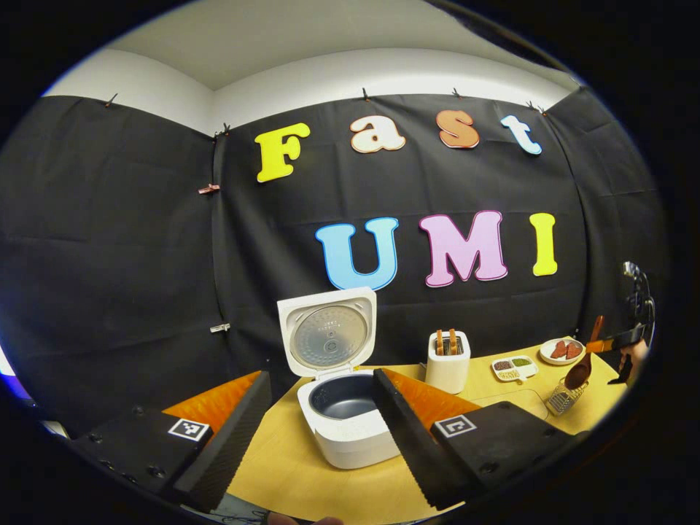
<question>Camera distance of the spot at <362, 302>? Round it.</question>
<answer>Approx. 21in.</answer>
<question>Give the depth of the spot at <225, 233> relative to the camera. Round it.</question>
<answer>Approx. 39in.</answer>
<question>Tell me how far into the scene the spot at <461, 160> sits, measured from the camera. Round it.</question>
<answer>Approx. 32in.</answer>
